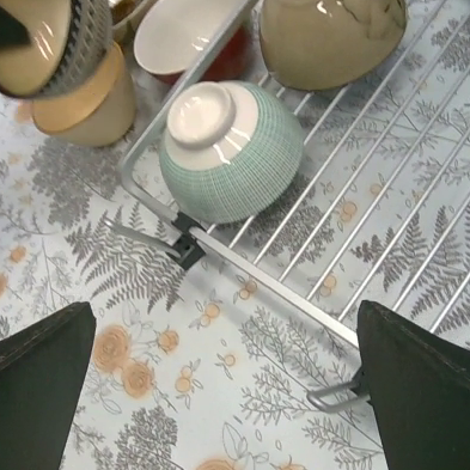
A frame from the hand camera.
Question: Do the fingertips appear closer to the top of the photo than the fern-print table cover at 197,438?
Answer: yes

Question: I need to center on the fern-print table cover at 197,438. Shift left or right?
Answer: left

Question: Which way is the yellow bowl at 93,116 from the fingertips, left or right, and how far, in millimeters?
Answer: 125 mm left

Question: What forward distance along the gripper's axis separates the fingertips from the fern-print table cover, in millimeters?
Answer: 33 mm

